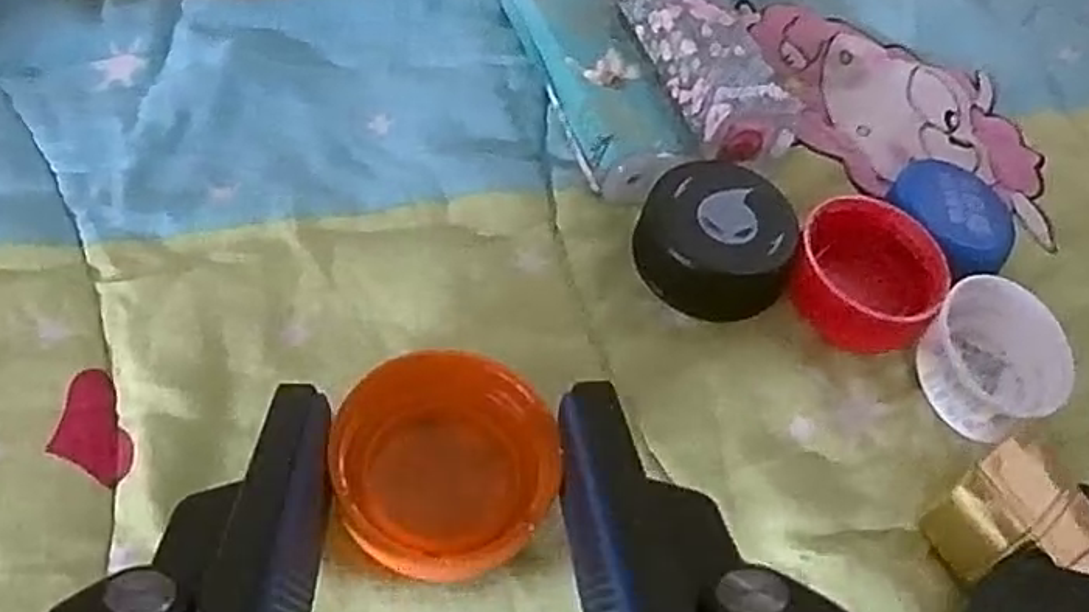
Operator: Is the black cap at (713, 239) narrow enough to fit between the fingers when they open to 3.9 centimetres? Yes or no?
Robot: yes
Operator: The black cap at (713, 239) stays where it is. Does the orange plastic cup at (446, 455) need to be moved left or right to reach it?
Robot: right
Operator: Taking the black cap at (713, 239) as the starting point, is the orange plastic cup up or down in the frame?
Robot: down
